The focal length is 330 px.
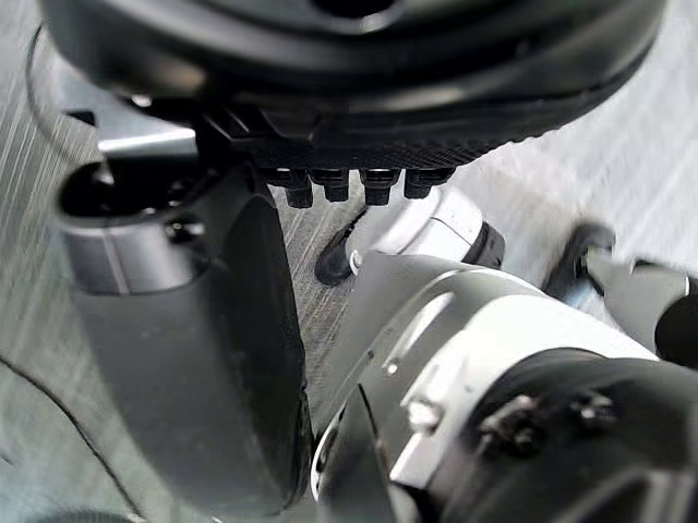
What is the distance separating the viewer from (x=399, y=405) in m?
0.112

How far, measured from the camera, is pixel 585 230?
1.834 ft

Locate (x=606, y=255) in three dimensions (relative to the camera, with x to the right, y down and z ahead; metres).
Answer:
(0.422, -0.016, 0.551)

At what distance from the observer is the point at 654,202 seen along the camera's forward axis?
54.7 cm

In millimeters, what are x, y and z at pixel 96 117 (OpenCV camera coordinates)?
(-37, -21, 47)

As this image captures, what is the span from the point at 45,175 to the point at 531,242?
0.876 m

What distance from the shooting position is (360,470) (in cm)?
10.8

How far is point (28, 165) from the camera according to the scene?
1.943 ft

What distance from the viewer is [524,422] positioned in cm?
8.8

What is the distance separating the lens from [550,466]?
7.8cm

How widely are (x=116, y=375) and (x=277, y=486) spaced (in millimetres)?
41

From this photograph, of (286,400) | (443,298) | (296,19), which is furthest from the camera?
(443,298)

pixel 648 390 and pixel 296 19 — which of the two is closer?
pixel 296 19

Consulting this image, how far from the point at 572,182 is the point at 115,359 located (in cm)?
65.5

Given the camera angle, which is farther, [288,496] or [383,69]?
[288,496]

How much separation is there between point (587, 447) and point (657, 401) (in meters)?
0.023

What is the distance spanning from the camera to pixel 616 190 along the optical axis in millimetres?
547

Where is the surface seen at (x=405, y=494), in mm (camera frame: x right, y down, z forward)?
(14, 64, 92)

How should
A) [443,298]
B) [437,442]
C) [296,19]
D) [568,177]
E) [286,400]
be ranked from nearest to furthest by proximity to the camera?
[296,19] < [286,400] < [437,442] < [443,298] < [568,177]

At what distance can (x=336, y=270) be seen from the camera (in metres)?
0.574

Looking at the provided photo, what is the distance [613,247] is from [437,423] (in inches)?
24.54

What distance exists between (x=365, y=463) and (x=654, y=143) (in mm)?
696

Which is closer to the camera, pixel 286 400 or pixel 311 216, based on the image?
pixel 286 400
